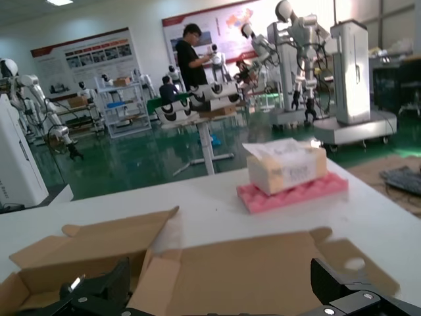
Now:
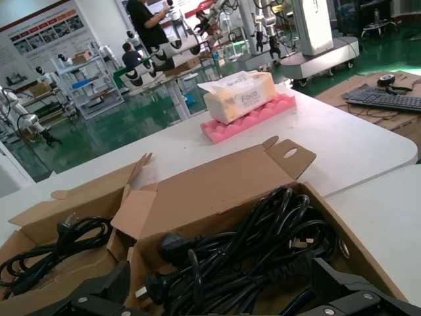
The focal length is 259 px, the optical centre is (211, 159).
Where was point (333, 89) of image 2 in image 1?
[370, 164]
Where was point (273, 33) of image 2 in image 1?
[312, 96]
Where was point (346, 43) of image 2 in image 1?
[384, 118]
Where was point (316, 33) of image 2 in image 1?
[353, 104]
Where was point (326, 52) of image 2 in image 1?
[362, 123]
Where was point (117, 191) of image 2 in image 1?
[137, 252]
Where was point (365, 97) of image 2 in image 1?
[406, 181]
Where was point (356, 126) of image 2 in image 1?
out of view
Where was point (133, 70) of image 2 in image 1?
[170, 105]
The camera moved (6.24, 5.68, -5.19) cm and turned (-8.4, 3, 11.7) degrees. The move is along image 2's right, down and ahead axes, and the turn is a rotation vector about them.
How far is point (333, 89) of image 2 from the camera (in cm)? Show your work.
Match in image 1: (370, 164)
Lens distortion: small
With the camera's turn undone = (370, 164) rotated by (8.4, -3, -11.7) degrees = (348, 96)
Disparity in x = 348 − 333 = 15 px
Pixels from centre = 348 − 211 = 137 px
Depth = (focal length × move right − pixels from centre × move ahead) / disparity = (259 × 6.24 − 137 × (-5.19)) / 15 = (1616.16 − (-711.03)) / 15 = 2327.19 / 15 = 155.1 cm
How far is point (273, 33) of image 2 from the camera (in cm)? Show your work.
Match in image 1: (312, 96)
Lens distortion: small
With the camera's turn undone = (312, 96) rotated by (8.4, -3, -11.7) degrees = (282, 37)
Disparity in x = 282 − 273 = 9 px, too small to triangulate
Depth ≈ 225.1 cm
